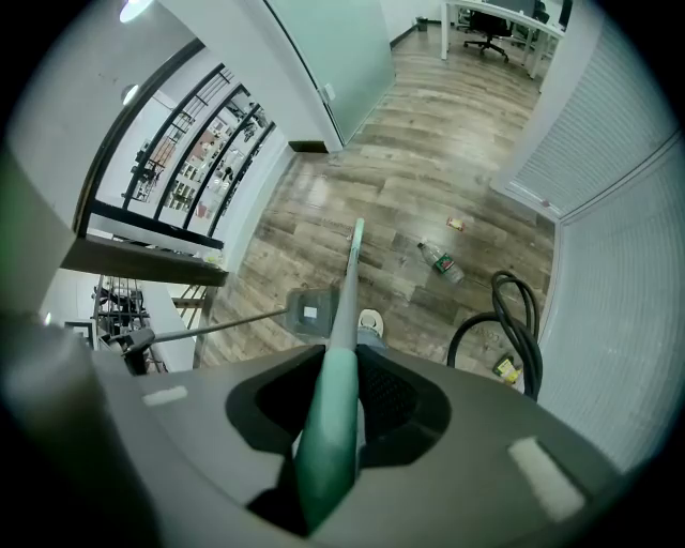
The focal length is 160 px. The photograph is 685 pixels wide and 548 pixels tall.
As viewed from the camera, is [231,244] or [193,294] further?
[193,294]

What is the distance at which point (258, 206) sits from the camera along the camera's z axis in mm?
1034

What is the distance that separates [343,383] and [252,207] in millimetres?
1213

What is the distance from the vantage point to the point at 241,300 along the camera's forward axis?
1.010m

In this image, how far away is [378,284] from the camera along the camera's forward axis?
0.758 metres

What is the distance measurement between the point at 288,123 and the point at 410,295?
4.091ft

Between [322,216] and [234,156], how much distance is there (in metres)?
0.747

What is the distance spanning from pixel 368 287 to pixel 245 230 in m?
0.913

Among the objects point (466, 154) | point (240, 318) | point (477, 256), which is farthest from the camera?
point (240, 318)

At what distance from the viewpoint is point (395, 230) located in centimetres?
77.3

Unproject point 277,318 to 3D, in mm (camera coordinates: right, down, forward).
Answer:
(-388, 304, 896)

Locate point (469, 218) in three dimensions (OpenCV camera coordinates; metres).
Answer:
(0.623, -0.239, 0.668)

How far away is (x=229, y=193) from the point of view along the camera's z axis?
918 millimetres

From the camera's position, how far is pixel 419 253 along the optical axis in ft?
2.372

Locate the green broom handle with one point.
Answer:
[330,419]

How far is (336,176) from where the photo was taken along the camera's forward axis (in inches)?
36.65

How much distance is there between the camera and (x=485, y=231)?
0.635 metres

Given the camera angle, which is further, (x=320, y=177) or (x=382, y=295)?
(x=320, y=177)
